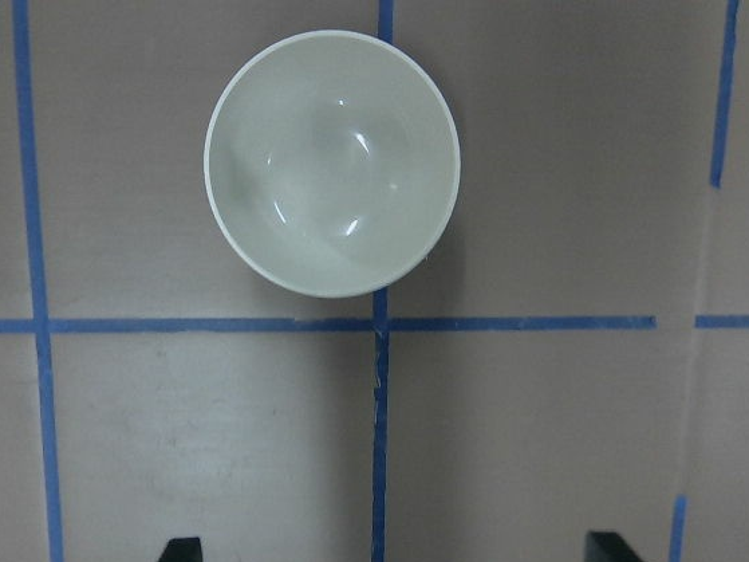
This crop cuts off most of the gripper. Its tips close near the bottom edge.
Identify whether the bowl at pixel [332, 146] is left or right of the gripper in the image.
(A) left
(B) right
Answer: (A) left
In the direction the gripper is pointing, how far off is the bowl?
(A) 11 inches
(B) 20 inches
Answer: (A) 11 inches
